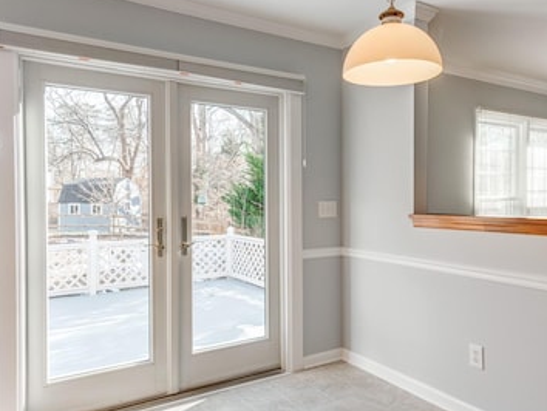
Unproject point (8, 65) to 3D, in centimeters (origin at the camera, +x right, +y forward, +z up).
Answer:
(-132, 235, 70)

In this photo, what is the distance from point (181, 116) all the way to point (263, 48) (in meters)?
0.77

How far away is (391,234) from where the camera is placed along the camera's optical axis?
123 inches

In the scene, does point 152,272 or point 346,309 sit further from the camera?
point 346,309

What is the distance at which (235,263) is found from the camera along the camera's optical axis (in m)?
3.17

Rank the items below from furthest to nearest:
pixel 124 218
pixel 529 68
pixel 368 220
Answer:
pixel 529 68
pixel 368 220
pixel 124 218

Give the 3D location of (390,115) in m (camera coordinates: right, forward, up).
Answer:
(0.80, 3.10, 0.62)

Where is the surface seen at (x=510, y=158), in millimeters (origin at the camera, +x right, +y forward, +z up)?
(2313, 4363, 459)

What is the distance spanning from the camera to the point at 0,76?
7.68 ft

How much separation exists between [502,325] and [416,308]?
1.98ft

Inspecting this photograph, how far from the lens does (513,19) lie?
120 inches

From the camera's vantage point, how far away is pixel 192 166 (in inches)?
117

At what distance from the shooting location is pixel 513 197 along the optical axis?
435cm

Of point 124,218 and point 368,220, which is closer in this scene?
point 124,218

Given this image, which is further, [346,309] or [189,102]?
[346,309]

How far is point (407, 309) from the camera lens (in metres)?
3.01

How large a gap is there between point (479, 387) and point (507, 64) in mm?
2864

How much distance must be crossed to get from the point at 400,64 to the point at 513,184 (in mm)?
3014

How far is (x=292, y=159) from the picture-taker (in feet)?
10.7

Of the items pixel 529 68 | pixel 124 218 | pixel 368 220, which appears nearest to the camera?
pixel 124 218

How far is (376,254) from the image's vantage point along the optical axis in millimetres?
3251

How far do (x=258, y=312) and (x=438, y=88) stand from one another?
7.70 feet

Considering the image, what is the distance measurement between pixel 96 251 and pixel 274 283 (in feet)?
4.06
